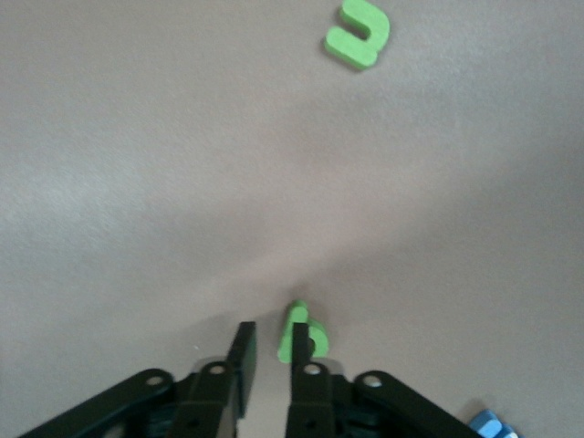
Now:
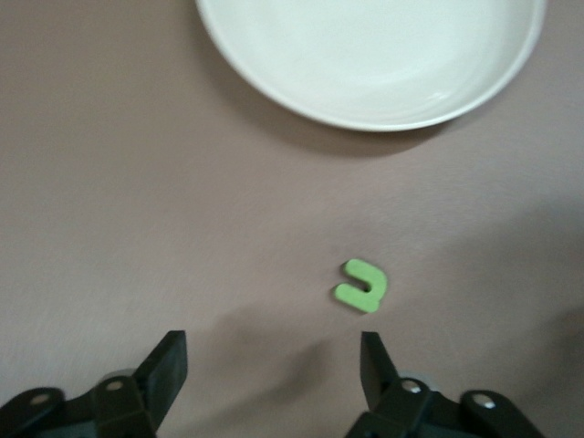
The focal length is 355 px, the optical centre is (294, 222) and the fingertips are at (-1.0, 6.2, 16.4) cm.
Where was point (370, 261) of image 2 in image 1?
[370, 2]
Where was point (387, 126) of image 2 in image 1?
out of view
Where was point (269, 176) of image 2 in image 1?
out of view
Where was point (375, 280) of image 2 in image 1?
[375, 25]
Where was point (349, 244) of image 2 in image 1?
out of view
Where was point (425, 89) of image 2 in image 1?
out of view
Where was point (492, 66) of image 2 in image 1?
out of view
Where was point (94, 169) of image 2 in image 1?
out of view
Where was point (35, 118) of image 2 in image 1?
out of view
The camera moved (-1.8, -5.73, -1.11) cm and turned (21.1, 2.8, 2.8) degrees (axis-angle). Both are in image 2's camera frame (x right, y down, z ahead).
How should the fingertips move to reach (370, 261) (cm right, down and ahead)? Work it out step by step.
Same point in image 1: (370, 2)
Lens distortion: small
Without the rotation = (370, 2) rotated by (-21.1, -2.8, -2.8) degrees = (337, 154)
Shift in y = 154 - 261 = -107 px
Pixels from centre = 154 - 222 = -68 px
Depth = (focal length · move down - pixels from centre · move ahead) / shift = (355 · (-5.73) - (-68) · (-1.11)) / (-107) = (-2034.15 - 75.48) / (-107) = -2109.63 / (-107) = 19.7 cm
Right of the camera = (x - centre x) · depth / focal length = (370 - 294) · 19.7 / 355 = 4.2 cm
Down from the camera = (y - centre y) · depth / focal length = (261 - 222) · 19.7 / 355 = 2.2 cm
Offset = (right, down, depth) - fingertips = (4.2, 2.2, 19.7) - (-1.0, 6.2, 16.4) = (5.2, -4.0, 3.3) cm
Between the fingers? no
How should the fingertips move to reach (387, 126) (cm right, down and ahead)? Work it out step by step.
Same point in image 1: out of view, so can't triangulate
Depth by eye ≈ 18.5 cm
Right of the camera = (x - centre x) · depth / focal length = (387 - 294) · 18.5 / 355 = 4.8 cm
Down from the camera = (y - centre y) · depth / focal length = (126 - 222) · 18.5 / 355 = -5.0 cm
Offset = (right, down, depth) - fingertips = (4.8, -5.0, 18.5) - (-1.0, 6.2, 16.4) = (5.8, -11.2, 2.1) cm
Between the fingers? no
